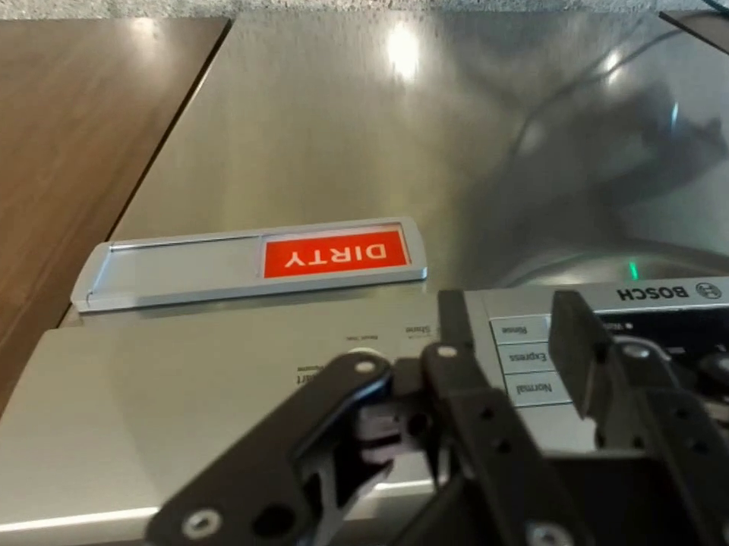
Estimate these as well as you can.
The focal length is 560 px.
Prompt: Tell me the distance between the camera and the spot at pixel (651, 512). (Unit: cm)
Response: around 8.1 cm

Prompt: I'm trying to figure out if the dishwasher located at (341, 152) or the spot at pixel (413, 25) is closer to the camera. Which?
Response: the dishwasher located at (341, 152)

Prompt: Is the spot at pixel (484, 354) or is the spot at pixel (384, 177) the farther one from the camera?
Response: the spot at pixel (384, 177)

